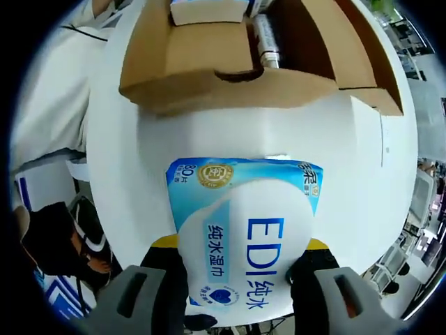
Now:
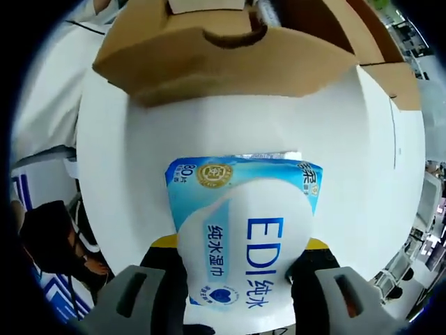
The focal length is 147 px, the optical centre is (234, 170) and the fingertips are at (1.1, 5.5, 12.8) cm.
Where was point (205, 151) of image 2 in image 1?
[205, 152]
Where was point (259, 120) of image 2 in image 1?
[255, 127]
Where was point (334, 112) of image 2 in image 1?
[323, 120]
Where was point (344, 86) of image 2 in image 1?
[333, 98]
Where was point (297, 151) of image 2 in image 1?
[286, 155]
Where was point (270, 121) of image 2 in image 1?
[265, 127]
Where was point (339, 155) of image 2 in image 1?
[328, 156]
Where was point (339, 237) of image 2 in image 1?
[337, 234]
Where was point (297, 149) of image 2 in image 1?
[287, 153]
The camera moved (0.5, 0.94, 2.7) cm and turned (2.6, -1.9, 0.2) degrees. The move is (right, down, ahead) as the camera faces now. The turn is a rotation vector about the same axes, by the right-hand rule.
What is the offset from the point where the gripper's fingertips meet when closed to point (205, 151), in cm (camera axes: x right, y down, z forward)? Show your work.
In image 1: (205, 152)
Lens distortion: small
With the camera's turn undone = (205, 152) rotated by (-2.6, 1.9, -0.2) degrees = (210, 159)
Parallax in y = 159 - 151 = 8 px, too small to triangulate
Depth ~ 13.3 cm
Right of the camera = (x - centre x) * depth / focal length = (205 - 234) * 13.3 / 147 = -2.6 cm
Down from the camera = (y - centre y) * depth / focal length = (151 - 170) * 13.3 / 147 = -1.7 cm
From the fingertips = (right, down, depth) - fingertips = (-2.6, -1.7, 13.3) - (1.1, 5.5, 12.8) = (-3.7, -7.2, 0.5) cm
Between the fingers? no
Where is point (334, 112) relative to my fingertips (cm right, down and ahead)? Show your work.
In image 1: (323, 120)
Lens distortion: too large to triangulate
Depth ~ 14.1 cm
Right of the camera ~ 12.3 cm
Down from the camera ~ -7.2 cm
From the fingertips = (right, down, depth) - fingertips = (12.3, -7.2, 14.1) - (1.1, 5.5, 12.8) = (11.2, -12.7, 1.3) cm
Between the fingers? no
